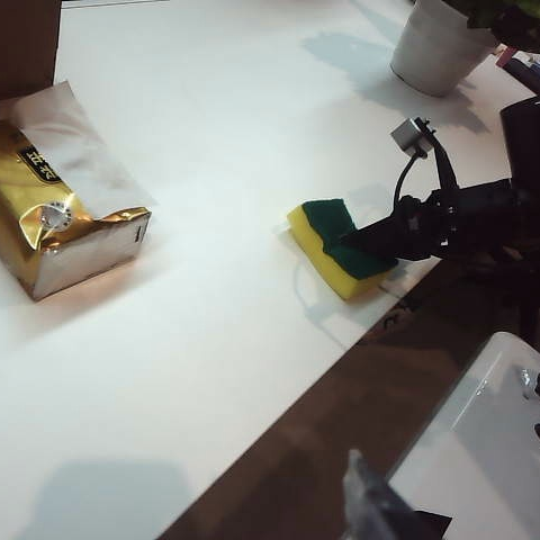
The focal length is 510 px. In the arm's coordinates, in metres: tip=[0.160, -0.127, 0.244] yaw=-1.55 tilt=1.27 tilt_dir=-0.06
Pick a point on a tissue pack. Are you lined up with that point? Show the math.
Tissue pack: at (36, 224)
Spot straight below the gripper: below the picture
Offset right in the picture: about -0.066 m
Offset up in the picture: about 0.227 m
Picture right, in the arm's axes = (cos(yaw), sin(yaw)) = (cos(-1.55), sin(-1.55)) = (0.021, -1.000)
Picture up, in the arm's axes = (-sin(yaw), cos(yaw)) = (1.000, 0.021)
Move = offset right * picture right + offset up * picture up = -0.066 * (0.021, -1.000) + 0.227 * (1.000, 0.021) = (0.226, 0.071) m
New position = tip + move = (0.160, -0.127) + (0.226, 0.071) = (0.386, -0.056) m
Distance to move = sqrt(0.226^2 + 0.071^2) = 0.237 m
Lined up (within 0.02 m)? 0.237 >= 0.02, so no
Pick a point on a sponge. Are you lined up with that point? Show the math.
Sponge: at (351, 270)
Spot straight below the gripper: below the picture
Offset right in the picture: about 0.207 m
Offset up in the picture: about 0.294 m
Picture right, in the arm's axes = (cos(yaw), sin(yaw)) = (cos(-1.55), sin(-1.55)) = (0.021, -1.000)
Picture up, in the arm's axes = (-sin(yaw), cos(yaw)) = (1.000, 0.021)
Move = offset right * picture right + offset up * picture up = 0.207 * (0.021, -1.000) + 0.294 * (1.000, 0.021) = (0.298, -0.201) m
New position = tip + move = (0.160, -0.127) + (0.298, -0.201) = (0.458, -0.328) m
Distance to move = sqrt(0.298^2 + (-0.201)^2) = 0.359 m
Lined up (within 0.02 m)? 0.359 >= 0.02, so no
